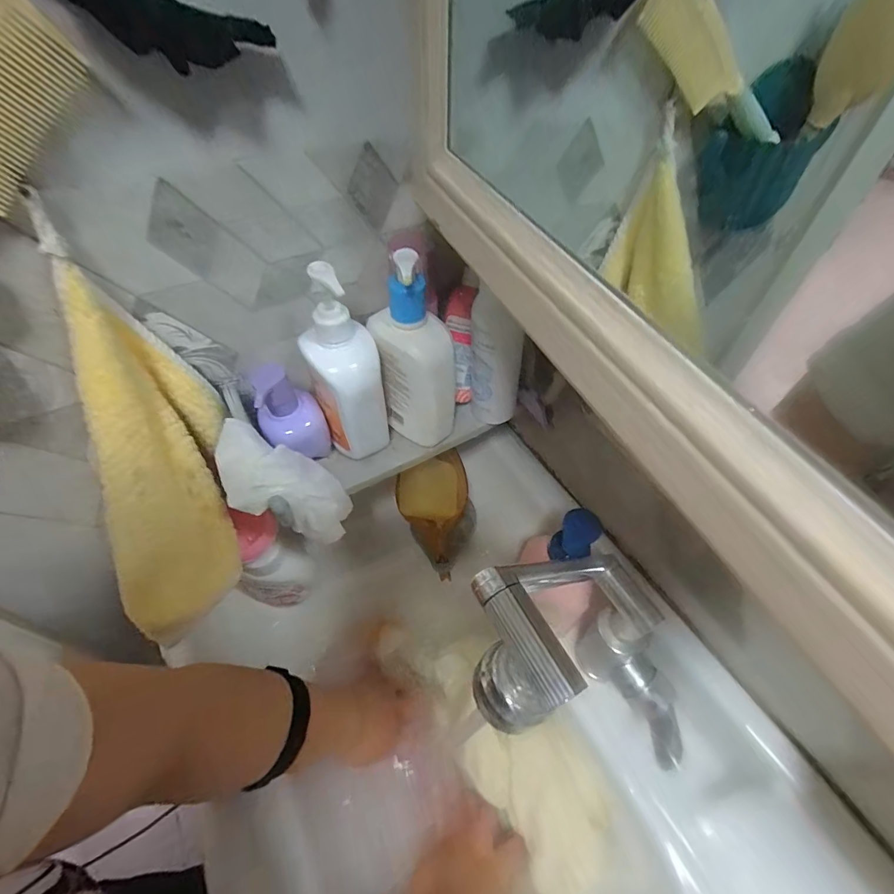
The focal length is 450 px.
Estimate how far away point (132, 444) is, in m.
0.319
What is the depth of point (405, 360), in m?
0.365
